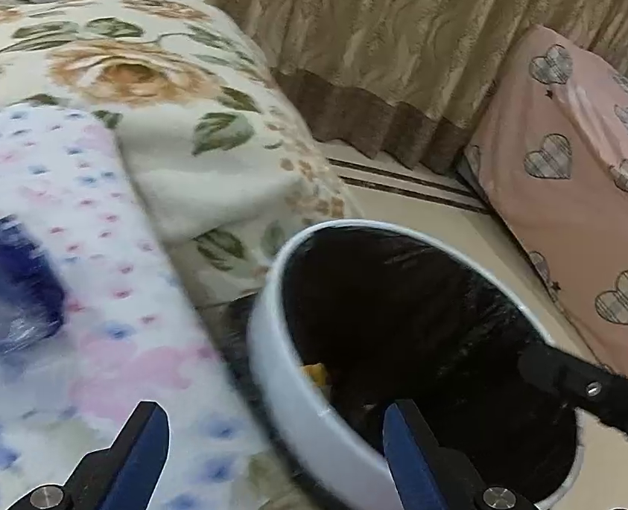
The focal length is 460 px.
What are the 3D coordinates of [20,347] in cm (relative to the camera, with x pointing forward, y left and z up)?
(17.0, 12.9, -3.9)

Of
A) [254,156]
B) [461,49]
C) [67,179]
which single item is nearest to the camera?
[67,179]

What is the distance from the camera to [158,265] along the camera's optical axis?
0.819 feet

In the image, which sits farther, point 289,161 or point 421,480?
point 289,161

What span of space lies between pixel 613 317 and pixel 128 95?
1490 millimetres

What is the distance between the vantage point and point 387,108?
172.4cm

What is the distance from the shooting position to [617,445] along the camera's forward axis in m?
1.072

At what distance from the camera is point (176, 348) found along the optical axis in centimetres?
20.5

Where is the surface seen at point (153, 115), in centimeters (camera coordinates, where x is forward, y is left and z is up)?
(40.1, 14.8, 13.4)

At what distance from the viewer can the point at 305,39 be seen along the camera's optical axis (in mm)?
1487

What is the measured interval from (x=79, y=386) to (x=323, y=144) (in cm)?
167.6

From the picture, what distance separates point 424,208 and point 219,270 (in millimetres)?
1320

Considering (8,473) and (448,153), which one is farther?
(448,153)

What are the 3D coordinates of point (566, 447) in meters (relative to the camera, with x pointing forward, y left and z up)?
(0.215, -0.145, -0.104)

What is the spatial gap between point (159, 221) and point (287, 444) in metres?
0.293

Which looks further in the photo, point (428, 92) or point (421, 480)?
point (428, 92)

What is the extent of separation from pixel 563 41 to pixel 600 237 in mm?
834

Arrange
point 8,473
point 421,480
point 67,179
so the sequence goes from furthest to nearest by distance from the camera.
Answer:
point 67,179 > point 8,473 > point 421,480

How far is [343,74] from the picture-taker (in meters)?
1.618

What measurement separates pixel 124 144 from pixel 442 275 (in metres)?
0.299

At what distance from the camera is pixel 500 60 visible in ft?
5.467

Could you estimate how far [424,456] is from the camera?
88 mm

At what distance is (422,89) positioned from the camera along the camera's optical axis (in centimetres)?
171.2
